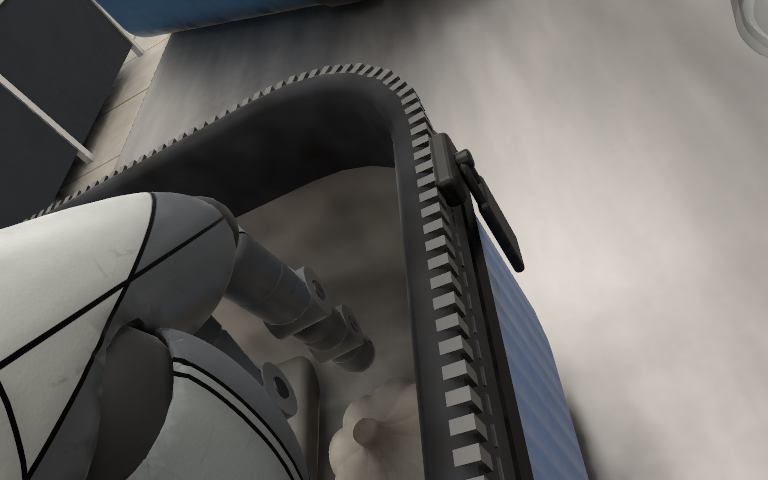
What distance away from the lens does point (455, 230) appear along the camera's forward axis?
11.8 centimetres

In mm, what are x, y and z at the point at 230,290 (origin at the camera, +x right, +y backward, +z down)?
(-38, -150, 13)

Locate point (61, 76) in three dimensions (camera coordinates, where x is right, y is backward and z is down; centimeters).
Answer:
(-163.2, -304.5, -82.7)

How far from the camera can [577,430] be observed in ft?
0.660

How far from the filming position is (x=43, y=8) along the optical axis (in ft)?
10.216

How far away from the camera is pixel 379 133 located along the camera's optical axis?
163 mm

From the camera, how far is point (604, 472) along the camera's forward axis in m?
0.189

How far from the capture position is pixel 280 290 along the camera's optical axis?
16.1 centimetres

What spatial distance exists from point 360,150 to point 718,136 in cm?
15.9

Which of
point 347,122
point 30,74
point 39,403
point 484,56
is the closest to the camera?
point 39,403

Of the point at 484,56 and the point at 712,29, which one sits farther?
the point at 484,56

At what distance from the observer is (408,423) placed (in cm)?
18.5

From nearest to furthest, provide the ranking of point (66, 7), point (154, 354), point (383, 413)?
point (154, 354)
point (383, 413)
point (66, 7)

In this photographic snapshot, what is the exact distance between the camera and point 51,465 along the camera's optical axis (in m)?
0.064

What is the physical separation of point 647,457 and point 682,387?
26 mm

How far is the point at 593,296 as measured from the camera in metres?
0.229

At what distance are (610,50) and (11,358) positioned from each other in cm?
31.4

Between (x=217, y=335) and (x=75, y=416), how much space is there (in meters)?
0.088

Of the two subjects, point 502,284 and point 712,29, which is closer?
point 502,284

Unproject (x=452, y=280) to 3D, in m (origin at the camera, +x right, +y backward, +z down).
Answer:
(0.011, -0.097, 0.007)

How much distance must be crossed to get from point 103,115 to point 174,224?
369.9cm

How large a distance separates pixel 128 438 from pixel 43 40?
11.636ft

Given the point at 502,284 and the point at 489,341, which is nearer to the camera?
the point at 489,341
